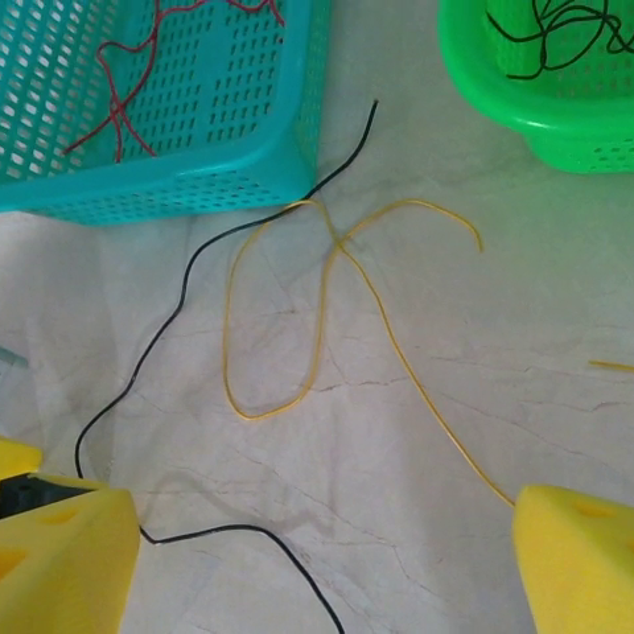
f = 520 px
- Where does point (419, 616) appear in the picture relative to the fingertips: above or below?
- below
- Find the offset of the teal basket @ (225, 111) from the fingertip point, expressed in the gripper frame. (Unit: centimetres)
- left by 6.9cm; up by 4.1cm; forward by 34.3cm
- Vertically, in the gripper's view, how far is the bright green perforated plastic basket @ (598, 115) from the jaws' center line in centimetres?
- up by 5.6cm
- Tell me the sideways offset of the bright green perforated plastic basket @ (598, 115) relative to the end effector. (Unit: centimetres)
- right by 10.1cm
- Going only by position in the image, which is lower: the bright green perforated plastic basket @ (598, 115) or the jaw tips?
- the jaw tips
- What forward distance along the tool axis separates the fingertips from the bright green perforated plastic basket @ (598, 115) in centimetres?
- 13.3cm
